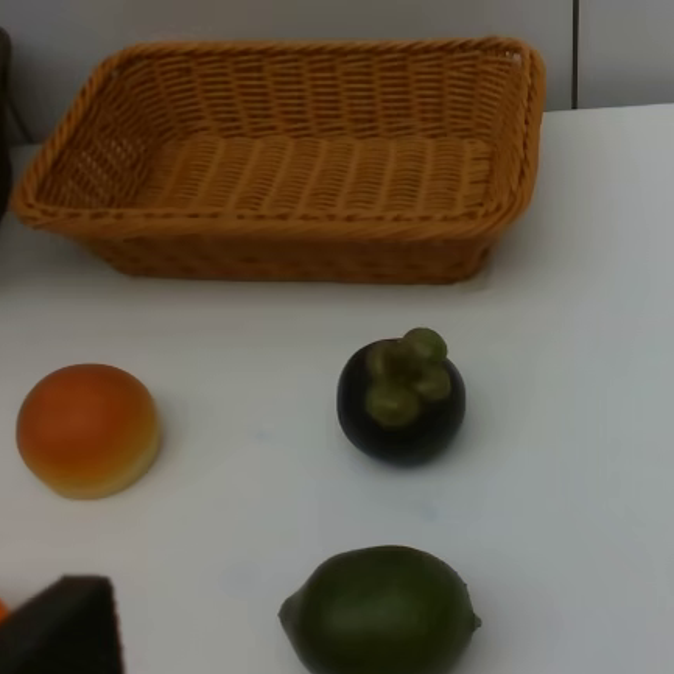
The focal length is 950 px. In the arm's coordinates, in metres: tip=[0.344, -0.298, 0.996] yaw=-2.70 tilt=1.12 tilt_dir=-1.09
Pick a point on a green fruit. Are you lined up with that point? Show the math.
Green fruit: at (380, 617)
Spot straight below the gripper: below the picture
Gap right in the picture ≈ -0.039 m
Gap up in the picture ≈ 0.114 m
Picture right, in the arm's axes = (cos(yaw), sin(yaw)) = (cos(-2.70), sin(-2.70)) = (-0.904, -0.427)
Picture up, in the arm's axes = (-sin(yaw), cos(yaw)) = (0.427, -0.904)
Move = gap right · picture right + gap up · picture up = -0.039 · (-0.904, -0.427) + 0.114 · (0.427, -0.904) = (0.084, -0.086) m
Goal = tip + move = (0.344, -0.298) + (0.084, -0.086) = (0.428, -0.384) m
Length of the move = √(0.084² + (-0.086)²) = 0.120 m
Lined up (within 0.02 m)? 0.120 ≥ 0.02, so no
